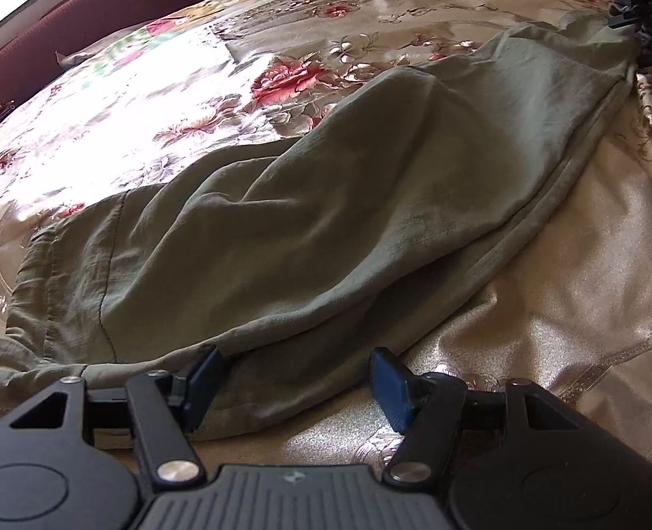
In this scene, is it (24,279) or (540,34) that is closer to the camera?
(24,279)

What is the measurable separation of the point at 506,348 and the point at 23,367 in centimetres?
26.2

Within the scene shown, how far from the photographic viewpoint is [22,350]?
0.19 meters

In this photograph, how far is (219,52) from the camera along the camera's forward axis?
53.9cm

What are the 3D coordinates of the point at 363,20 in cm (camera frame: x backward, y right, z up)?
(-54.2, 6.6, 38.5)

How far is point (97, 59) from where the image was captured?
88.8 centimetres

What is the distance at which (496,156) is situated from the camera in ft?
0.75

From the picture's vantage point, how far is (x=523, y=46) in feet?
1.09

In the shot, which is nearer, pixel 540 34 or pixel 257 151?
pixel 257 151

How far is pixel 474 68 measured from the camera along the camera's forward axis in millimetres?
326

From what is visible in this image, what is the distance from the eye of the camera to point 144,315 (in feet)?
0.65

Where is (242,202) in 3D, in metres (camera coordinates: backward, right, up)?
(-0.202, -0.043, 0.032)

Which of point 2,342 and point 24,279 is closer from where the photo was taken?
point 2,342

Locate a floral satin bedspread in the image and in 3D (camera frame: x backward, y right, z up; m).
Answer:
[183, 105], at (-0.444, -0.174, 0.199)

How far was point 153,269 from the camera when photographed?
0.20 m

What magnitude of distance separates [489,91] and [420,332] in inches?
9.57

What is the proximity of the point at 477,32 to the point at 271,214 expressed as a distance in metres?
0.39

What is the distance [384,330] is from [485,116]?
18.6 centimetres
